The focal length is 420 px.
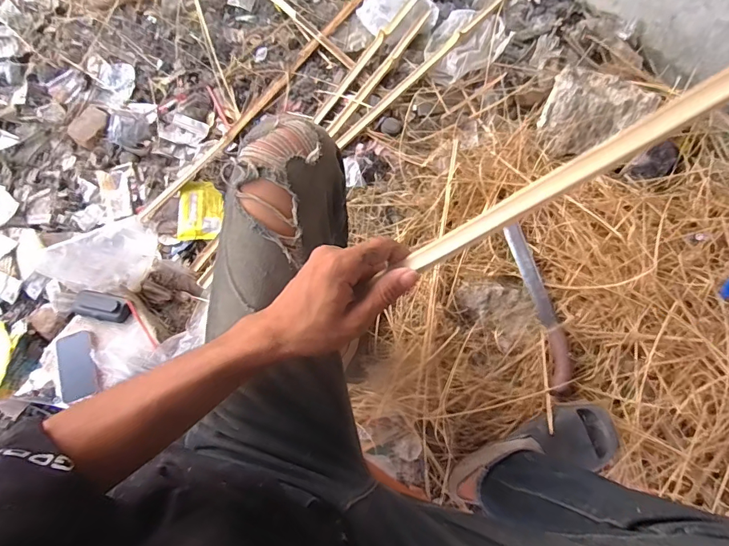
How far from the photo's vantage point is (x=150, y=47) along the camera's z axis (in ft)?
3.61

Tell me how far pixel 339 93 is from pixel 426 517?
3.029 feet

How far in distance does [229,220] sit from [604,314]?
0.75 m

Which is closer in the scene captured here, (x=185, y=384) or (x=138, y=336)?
(x=185, y=384)

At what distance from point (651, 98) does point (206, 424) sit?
3.456ft

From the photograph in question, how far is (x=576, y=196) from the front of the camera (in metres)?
0.88

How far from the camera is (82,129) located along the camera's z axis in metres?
1.01

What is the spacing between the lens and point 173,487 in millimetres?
429

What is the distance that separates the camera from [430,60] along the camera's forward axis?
3.427 ft

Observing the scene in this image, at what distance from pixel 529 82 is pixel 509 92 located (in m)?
0.06

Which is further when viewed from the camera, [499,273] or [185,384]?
[499,273]

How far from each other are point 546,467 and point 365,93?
0.87 meters

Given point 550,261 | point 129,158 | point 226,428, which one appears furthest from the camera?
point 129,158

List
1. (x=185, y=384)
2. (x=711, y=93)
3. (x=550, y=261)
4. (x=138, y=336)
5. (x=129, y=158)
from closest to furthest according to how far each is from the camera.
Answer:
(x=711, y=93) < (x=185, y=384) < (x=138, y=336) < (x=550, y=261) < (x=129, y=158)

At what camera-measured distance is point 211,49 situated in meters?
1.08

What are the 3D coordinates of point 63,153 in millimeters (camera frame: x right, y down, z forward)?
(-725, -289, 1005)

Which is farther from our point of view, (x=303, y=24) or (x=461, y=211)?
(x=303, y=24)

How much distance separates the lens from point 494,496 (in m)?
0.62

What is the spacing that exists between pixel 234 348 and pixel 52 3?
1331 millimetres

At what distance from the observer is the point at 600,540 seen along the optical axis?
0.40 m

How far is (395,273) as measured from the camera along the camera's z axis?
13.02 inches

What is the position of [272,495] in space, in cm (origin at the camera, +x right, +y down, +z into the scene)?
(-9.2, 22.4, 42.1)

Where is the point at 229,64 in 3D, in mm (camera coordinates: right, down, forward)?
(-347, -537, 1074)
